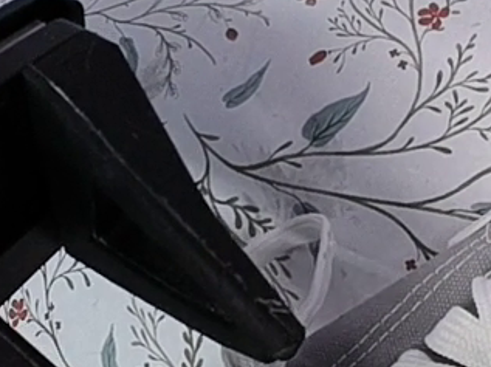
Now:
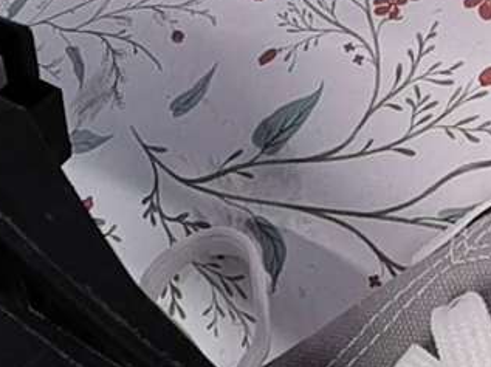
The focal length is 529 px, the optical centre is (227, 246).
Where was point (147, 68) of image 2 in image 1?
[202, 62]
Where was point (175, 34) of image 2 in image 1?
[229, 32]
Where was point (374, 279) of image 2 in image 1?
[410, 263]
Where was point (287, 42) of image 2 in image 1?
[336, 45]
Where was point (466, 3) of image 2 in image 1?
out of view
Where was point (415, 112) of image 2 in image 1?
[453, 114]
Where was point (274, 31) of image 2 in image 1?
[325, 34]
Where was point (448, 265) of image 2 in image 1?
[483, 244]
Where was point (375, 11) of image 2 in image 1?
[419, 21]
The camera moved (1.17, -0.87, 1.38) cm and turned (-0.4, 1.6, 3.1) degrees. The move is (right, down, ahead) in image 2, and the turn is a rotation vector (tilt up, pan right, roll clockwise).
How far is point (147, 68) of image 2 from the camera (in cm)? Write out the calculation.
Match in image 1: (202, 62)
Lens distortion: too large to triangulate
Depth by eye ≈ 22.1 cm
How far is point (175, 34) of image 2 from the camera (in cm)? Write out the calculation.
Match in image 1: (229, 32)
Lens distortion: too large to triangulate
Depth by eye ≈ 21.7 cm
